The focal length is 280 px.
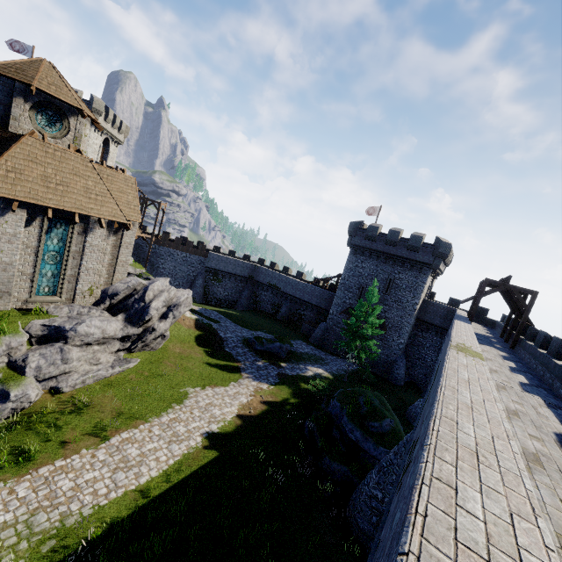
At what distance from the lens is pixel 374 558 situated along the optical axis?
3875 mm

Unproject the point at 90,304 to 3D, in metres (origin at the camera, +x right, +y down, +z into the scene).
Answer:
(-12.45, 1.52, 18.41)

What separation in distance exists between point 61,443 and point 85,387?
355 cm

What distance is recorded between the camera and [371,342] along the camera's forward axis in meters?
25.7

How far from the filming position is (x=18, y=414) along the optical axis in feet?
43.6

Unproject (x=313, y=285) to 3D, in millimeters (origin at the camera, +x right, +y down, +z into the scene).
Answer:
(4926, 742, 43188)

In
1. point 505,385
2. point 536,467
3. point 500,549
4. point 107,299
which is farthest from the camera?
point 107,299

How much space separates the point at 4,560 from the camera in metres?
8.63

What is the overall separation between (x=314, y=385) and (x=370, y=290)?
1035 cm

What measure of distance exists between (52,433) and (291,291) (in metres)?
34.5

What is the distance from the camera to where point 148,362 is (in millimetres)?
20438

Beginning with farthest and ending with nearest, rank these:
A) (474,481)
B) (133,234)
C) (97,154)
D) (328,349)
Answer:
(97,154)
(328,349)
(133,234)
(474,481)

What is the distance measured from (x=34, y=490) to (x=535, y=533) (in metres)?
15.5

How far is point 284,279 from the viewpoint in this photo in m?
45.7

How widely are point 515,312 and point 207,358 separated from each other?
84.4ft

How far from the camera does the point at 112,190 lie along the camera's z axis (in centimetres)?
2059

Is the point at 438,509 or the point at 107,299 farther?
the point at 107,299

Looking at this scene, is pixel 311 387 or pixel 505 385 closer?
pixel 505 385

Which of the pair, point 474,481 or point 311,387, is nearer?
point 474,481

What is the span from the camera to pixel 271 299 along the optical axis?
47.4 m

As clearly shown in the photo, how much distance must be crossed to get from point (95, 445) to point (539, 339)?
2443cm

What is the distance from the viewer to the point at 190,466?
45.7ft

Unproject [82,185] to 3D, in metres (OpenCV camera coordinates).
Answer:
(-11.58, -5.57, 16.44)
